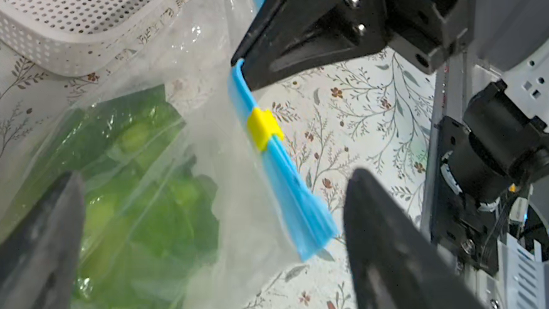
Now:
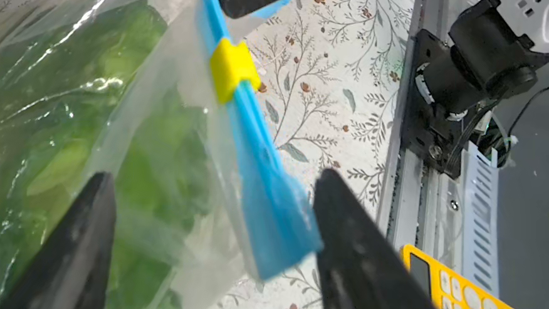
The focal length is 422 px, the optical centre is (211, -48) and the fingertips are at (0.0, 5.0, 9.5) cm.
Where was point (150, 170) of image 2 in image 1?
[167, 226]
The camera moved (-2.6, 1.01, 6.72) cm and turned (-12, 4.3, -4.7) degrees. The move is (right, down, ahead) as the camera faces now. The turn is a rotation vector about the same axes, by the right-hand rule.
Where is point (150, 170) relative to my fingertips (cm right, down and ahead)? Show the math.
Same point in image 1: (167, 226)
Lens distortion: small, but non-square pixels can throw off triangulation
Depth by eye ~ 10.6 cm
Right of the camera ~ -1.5 cm
Down from the camera ~ 5.1 cm
Offset = (right, down, depth) - fingertips = (-1.5, 5.1, 10.6) - (0.0, 5.0, 9.5) = (-1.5, 0.1, 1.1) cm
If I closed now, would that point be between the fingertips? maybe
